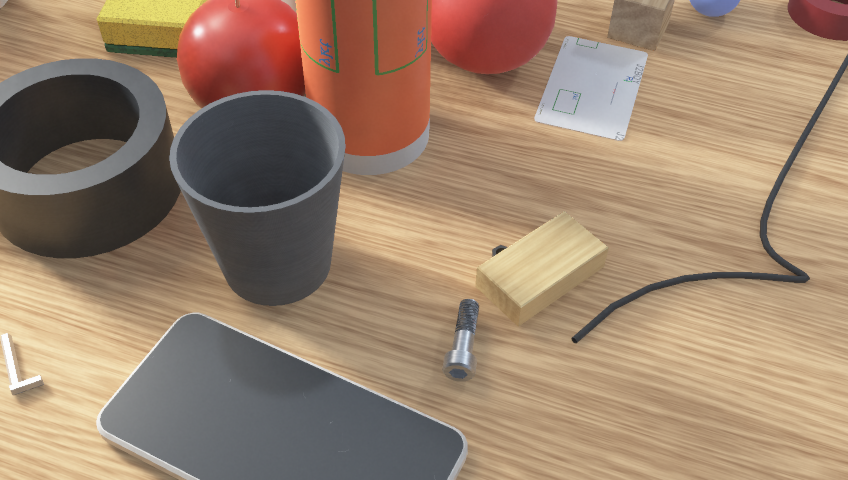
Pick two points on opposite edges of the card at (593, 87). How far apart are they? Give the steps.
Real size: about 5.3 cm
Endpoints: (550, 75), (634, 99)
Size in the image = sqrt((634 - 550)^2 + (99 - 75)^2) = 87 px
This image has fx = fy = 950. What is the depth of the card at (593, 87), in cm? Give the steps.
Depth = focal length * real size / size in the image = 950 * 5.3 / 87 = 57.9 cm
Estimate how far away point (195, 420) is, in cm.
42.4
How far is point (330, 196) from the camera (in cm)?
42.8
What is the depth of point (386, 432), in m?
0.421
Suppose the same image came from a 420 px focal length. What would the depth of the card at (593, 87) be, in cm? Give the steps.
Depth = focal length * real size / size in the image = 420 * 5.3 / 87 = 25.6 cm
